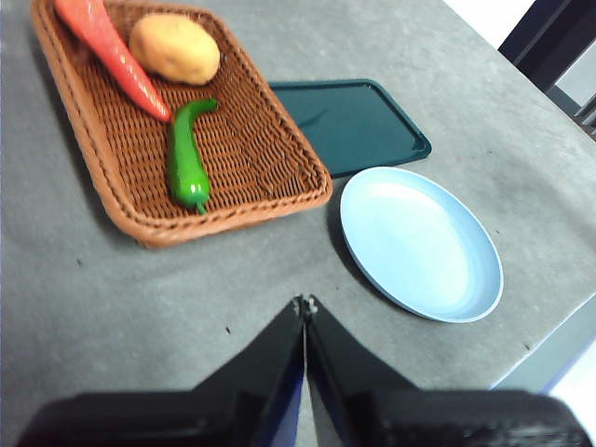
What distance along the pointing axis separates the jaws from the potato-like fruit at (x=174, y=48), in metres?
About 0.343 metres, forward only.
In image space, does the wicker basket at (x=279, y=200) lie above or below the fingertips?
The wicker basket at (x=279, y=200) appears above the fingertips in the image.
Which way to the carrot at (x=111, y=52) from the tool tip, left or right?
Left, that's it.
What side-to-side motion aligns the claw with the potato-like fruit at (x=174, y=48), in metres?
0.130 metres left, more or less.
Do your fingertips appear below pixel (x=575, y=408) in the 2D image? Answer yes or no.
No.
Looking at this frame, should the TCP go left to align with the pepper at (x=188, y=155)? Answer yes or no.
Yes
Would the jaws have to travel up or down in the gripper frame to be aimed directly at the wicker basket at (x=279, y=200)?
It's down.
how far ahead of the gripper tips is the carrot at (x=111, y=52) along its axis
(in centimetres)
About 30.7 centimetres, forward only.
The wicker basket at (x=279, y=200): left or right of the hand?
Left, that's it.
